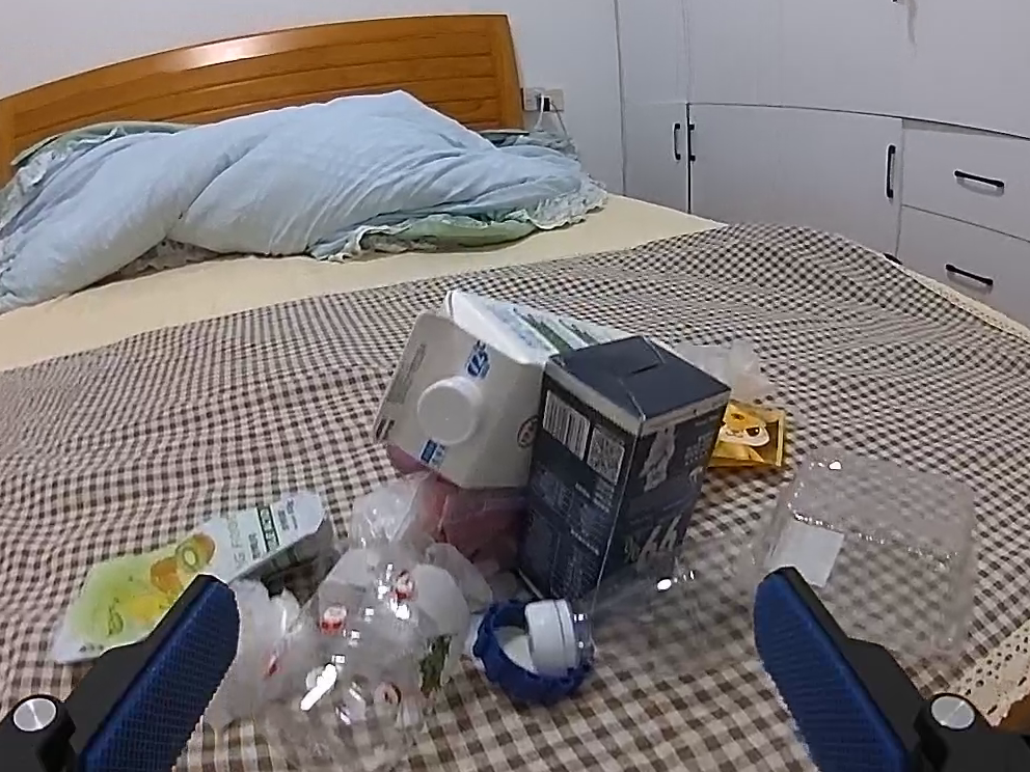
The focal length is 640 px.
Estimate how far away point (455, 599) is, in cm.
25.6
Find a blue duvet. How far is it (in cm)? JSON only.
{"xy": [337, 178], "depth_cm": 115.9}
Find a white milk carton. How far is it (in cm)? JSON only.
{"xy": [464, 393], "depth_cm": 27.0}
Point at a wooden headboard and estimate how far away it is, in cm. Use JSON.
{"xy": [459, 65], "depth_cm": 191.5}
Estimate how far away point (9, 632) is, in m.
0.28
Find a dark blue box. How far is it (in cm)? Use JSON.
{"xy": [626, 417], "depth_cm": 24.1}
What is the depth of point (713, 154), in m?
1.79
